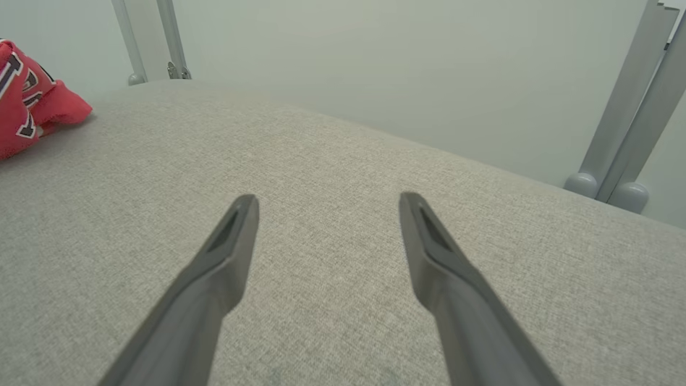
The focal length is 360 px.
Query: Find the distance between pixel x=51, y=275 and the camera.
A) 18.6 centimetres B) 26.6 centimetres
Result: A
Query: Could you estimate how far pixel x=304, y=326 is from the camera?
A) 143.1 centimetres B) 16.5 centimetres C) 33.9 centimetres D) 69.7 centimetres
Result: B
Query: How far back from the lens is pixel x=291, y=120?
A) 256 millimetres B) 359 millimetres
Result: B
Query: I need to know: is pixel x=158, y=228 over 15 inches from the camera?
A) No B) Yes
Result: A
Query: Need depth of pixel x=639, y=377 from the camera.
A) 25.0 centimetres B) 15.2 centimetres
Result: B
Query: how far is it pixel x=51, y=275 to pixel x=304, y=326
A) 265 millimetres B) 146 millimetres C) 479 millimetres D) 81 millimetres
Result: B
